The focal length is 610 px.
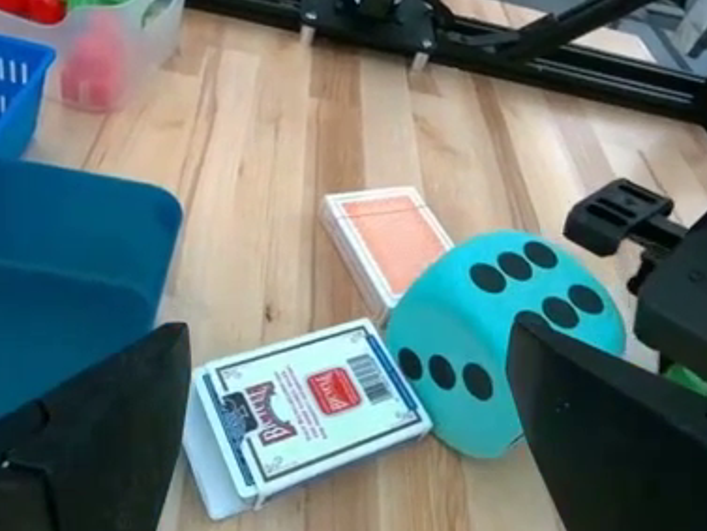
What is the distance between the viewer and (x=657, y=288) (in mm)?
256

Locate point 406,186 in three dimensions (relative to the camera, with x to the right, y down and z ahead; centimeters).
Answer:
(3.6, -5.7, 43.8)

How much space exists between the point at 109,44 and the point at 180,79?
90 mm

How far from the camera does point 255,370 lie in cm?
28.4

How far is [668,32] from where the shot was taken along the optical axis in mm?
2187

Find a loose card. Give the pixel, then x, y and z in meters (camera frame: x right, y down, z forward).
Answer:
[385, 241], at (0.018, -0.015, 0.370)

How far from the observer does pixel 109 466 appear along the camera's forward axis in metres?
0.069

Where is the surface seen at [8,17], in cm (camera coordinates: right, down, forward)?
(-21.1, -15.1, 34.8)

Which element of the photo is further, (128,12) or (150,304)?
(128,12)

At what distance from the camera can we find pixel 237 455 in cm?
25.5

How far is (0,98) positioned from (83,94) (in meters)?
0.051

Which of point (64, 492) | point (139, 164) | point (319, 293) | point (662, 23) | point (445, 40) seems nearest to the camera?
point (64, 492)

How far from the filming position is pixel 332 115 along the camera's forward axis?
473 millimetres

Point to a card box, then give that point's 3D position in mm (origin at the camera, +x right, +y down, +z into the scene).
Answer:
[312, 406], at (-20, 65, 281)

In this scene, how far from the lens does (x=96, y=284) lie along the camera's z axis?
31.0 cm

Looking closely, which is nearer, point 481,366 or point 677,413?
point 677,413

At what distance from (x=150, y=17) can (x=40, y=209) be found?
0.588ft

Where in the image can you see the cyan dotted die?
(497,346)

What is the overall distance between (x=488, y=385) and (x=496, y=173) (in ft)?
0.831

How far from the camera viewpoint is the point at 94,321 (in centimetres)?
29.7
